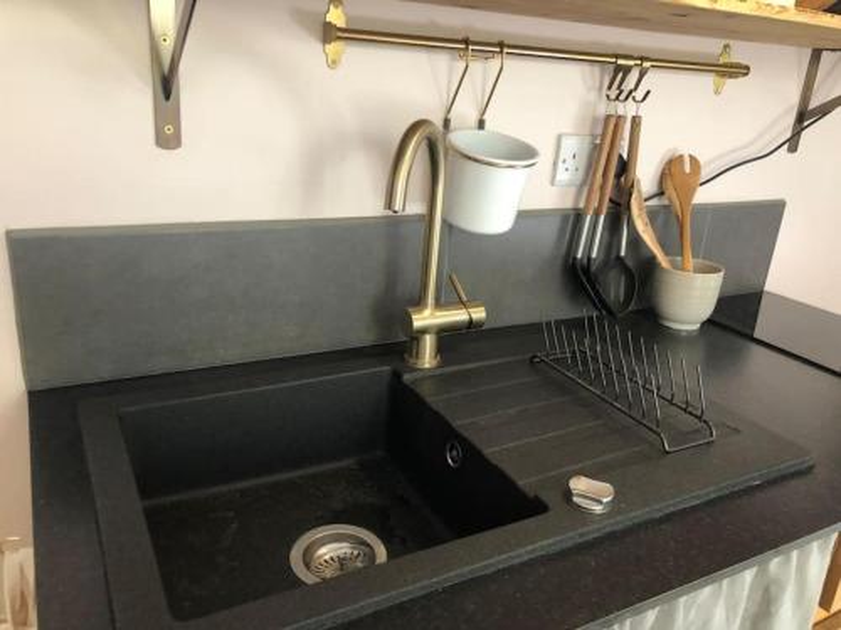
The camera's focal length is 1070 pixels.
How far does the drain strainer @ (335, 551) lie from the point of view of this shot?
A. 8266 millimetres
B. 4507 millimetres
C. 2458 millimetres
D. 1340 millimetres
D
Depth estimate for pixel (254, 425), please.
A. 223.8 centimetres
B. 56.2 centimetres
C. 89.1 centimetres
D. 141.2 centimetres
D
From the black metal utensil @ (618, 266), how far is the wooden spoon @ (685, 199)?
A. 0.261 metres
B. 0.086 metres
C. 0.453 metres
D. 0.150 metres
D
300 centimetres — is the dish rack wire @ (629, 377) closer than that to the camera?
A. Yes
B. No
A
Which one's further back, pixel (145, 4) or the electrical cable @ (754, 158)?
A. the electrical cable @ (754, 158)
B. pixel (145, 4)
A
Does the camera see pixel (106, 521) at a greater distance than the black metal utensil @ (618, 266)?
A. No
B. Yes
A
